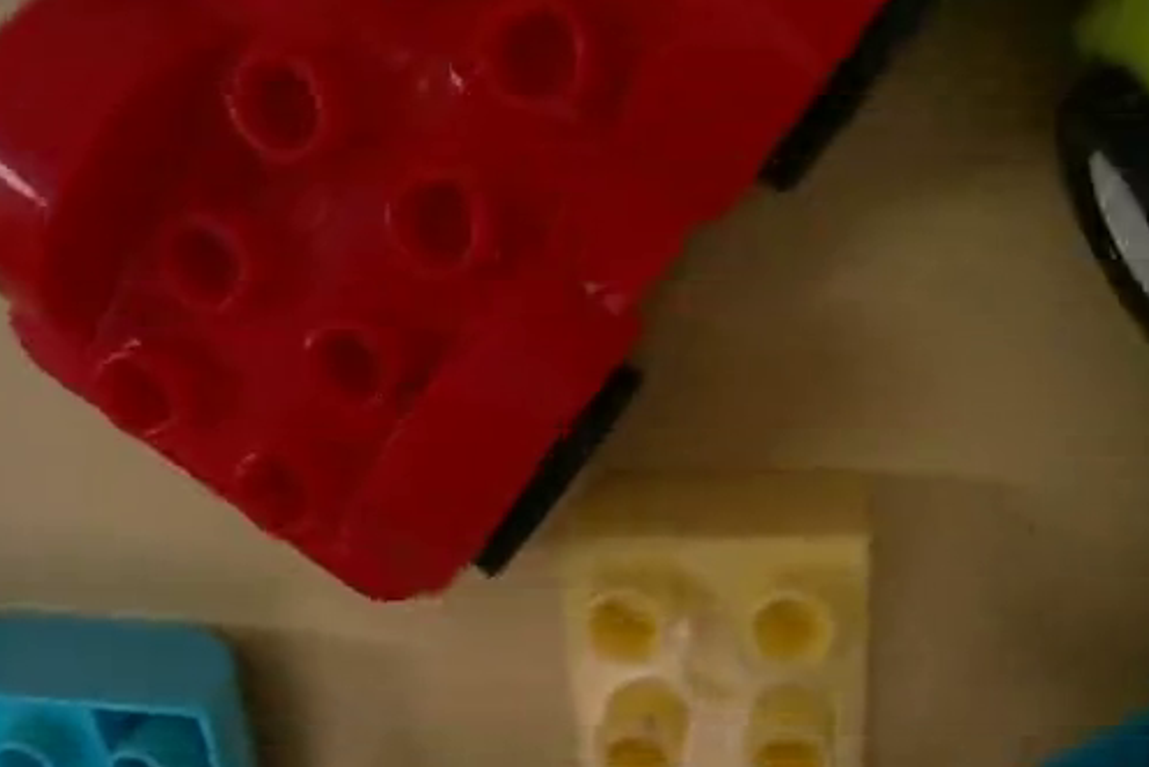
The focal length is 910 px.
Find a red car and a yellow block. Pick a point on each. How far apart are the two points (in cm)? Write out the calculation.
Red car: pixel (432, 249), depth ≈ 7.8 cm
Yellow block: pixel (719, 654), depth ≈ 9.3 cm
Offset in the image plane ≈ 4.5 cm
Depth offset = 9.3 - 7.8 = 1.5 cm
Distance = √(offset in the image plane² + depth offset²) = √(4.5² + 1.5²) = 4.7 cm
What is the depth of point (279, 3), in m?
0.073
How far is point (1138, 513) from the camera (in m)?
0.105
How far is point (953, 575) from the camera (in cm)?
11.1
